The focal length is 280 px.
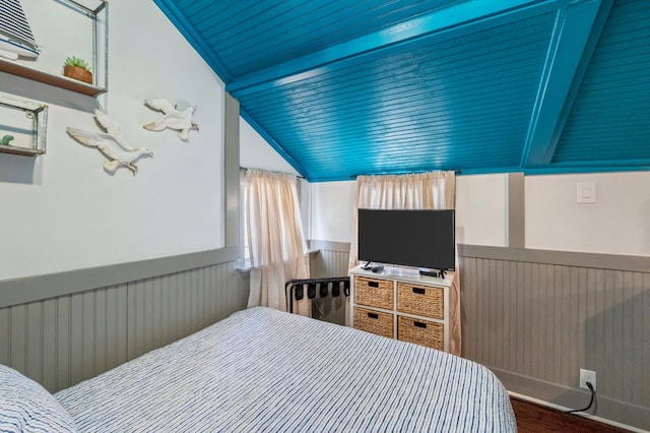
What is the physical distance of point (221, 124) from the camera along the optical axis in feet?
6.79

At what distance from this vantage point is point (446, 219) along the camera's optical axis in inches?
83.2

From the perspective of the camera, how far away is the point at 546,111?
1.61 m

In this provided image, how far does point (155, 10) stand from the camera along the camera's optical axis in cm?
165

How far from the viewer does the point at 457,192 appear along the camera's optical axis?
2.35m

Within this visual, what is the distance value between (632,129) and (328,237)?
238 centimetres

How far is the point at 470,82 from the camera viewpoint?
1.62m

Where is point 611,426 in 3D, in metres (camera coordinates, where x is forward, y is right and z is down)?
(1.83, 1.90, 1.39)

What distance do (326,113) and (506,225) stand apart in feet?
5.44

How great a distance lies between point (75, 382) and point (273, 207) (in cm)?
162

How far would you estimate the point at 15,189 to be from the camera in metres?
1.16

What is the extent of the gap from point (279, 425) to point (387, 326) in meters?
1.43

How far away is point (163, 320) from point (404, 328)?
1.67m

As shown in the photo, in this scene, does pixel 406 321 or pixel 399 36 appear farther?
pixel 406 321

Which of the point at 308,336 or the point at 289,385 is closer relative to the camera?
the point at 289,385

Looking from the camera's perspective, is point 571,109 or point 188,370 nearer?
point 188,370

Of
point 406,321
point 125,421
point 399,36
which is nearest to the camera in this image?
point 125,421

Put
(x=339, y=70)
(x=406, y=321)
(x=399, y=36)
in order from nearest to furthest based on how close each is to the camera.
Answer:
(x=399, y=36), (x=339, y=70), (x=406, y=321)

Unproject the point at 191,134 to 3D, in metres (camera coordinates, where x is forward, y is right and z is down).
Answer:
(1.85, -0.89, -0.55)

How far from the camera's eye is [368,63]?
1636mm

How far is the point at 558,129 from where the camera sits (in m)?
1.74

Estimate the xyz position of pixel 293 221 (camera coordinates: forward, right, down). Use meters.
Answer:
(2.68, -0.31, 0.04)

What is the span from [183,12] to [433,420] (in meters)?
2.41
